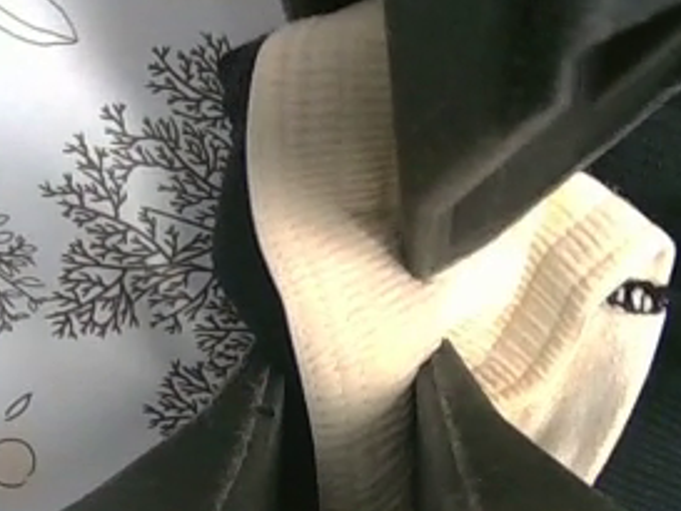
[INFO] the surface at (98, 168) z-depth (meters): 0.15
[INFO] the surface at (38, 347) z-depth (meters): 0.15
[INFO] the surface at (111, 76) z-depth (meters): 0.15
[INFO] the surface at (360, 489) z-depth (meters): 0.14
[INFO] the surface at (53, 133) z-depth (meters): 0.14
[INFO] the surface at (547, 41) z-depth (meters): 0.06
